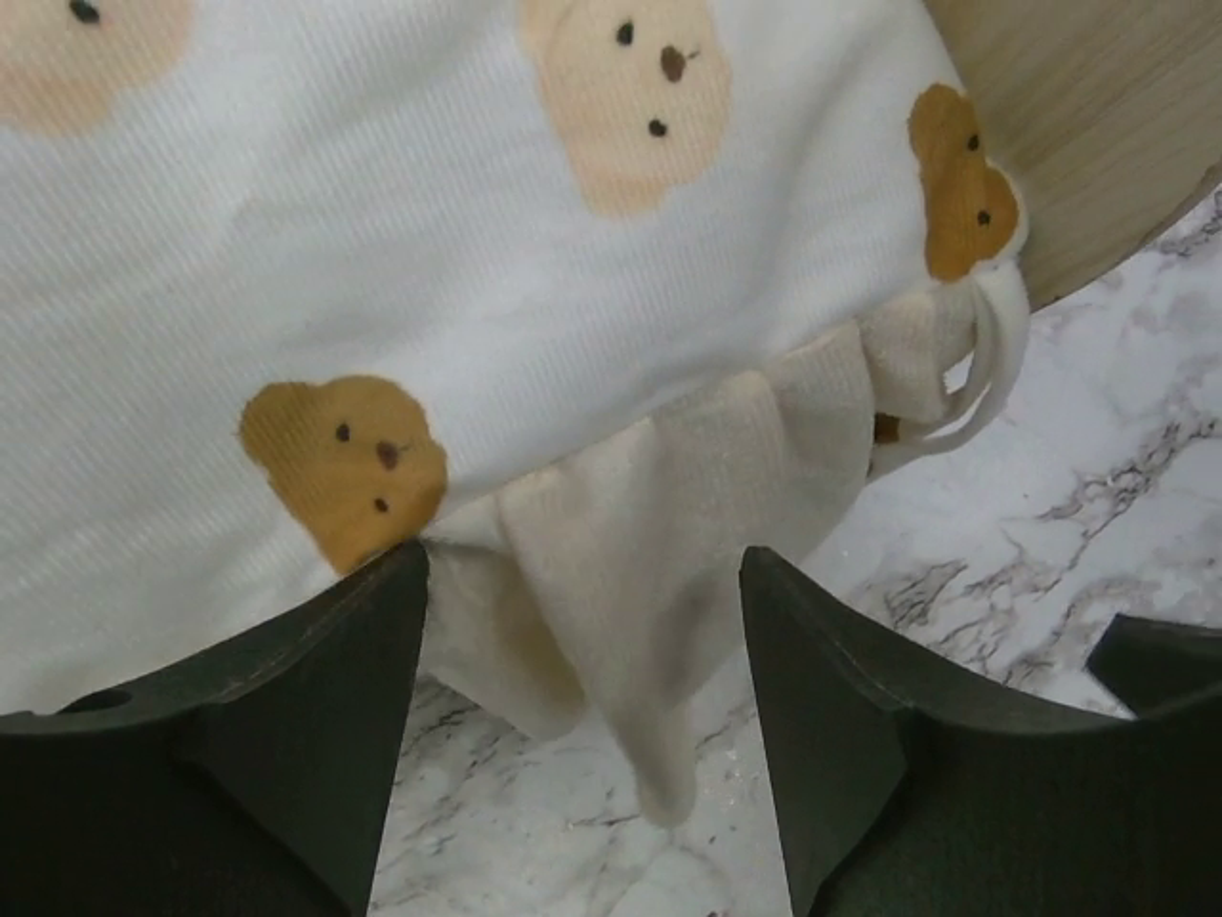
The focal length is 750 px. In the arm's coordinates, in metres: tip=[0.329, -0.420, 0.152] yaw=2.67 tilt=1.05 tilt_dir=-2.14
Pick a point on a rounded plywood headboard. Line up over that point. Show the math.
Rounded plywood headboard: pixel (1096, 94)
Where the gripper would land: (583, 562)
Offset right in the picture ≈ 0.094 m
Offset up in the picture ≈ 0.088 m
Picture right, in the arm's axes = (cos(yaw), sin(yaw)) = (cos(2.67), sin(2.67)) = (-0.891, 0.454)
Picture up, in the arm's axes = (-sin(yaw), cos(yaw)) = (-0.454, -0.891)
Move = offset right × picture right + offset up × picture up = 0.094 × (-0.891, 0.454) + 0.088 × (-0.454, -0.891) = (-0.124, -0.036) m
Target = tip + move = (0.329, -0.420) + (-0.124, -0.036) = (0.205, -0.456) m
Length of the move = √((-0.124)² + (-0.036)²) = 0.129 m
Lined up to begin with (within 0.02 m)? 0.129 ≥ 0.02, so no
